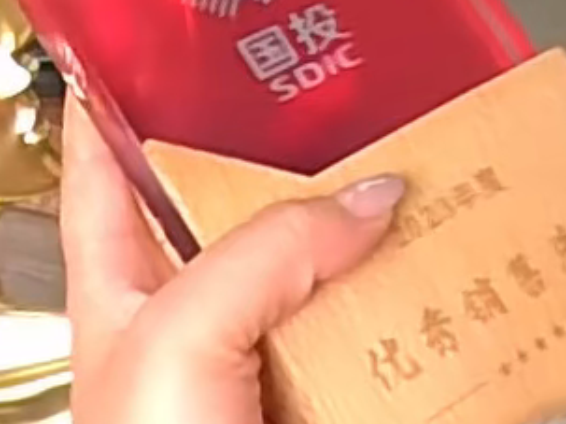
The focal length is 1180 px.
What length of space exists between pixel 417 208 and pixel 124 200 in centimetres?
7.5

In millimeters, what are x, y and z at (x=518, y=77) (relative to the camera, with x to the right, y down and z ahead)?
(64, -37, 317)

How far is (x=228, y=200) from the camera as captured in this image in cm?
28.3

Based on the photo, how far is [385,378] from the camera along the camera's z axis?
0.28 m

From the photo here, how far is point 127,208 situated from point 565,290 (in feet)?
0.38

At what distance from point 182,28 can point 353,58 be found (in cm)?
4.8

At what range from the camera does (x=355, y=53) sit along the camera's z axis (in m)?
0.33

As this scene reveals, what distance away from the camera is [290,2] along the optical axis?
1.080ft

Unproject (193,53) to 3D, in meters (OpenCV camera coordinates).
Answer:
(-0.025, -0.044, 0.329)

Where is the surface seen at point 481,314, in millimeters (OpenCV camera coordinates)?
(49, 26, 290)

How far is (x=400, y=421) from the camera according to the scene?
0.902 ft

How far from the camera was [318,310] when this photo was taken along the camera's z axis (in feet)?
0.92

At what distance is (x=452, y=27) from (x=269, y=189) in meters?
0.09

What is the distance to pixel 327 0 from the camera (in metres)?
0.33

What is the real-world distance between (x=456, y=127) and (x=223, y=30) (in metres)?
0.07

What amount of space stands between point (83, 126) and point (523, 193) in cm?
11.6

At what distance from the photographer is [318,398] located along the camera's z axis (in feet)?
0.90

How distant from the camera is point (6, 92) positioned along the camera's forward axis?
37.0 cm
